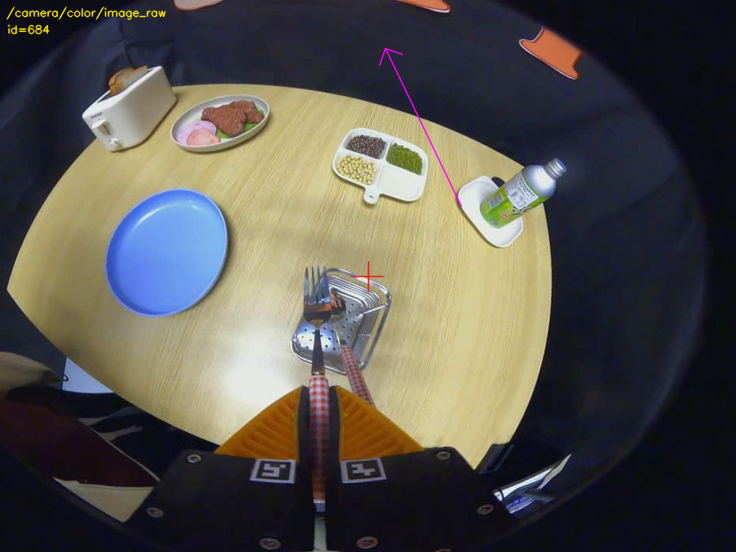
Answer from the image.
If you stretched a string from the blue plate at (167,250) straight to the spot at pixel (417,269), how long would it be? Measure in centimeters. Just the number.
35.5
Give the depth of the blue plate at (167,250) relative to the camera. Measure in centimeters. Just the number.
28.7
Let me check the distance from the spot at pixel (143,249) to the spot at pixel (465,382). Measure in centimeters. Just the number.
51.4
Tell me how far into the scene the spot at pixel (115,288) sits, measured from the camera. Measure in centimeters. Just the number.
23.4
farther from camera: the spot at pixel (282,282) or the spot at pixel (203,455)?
spot at pixel (282,282)
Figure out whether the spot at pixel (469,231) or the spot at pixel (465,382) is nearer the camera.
spot at pixel (465,382)
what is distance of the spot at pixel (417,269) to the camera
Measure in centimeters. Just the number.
37.3
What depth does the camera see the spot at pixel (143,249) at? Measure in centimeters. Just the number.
27.6
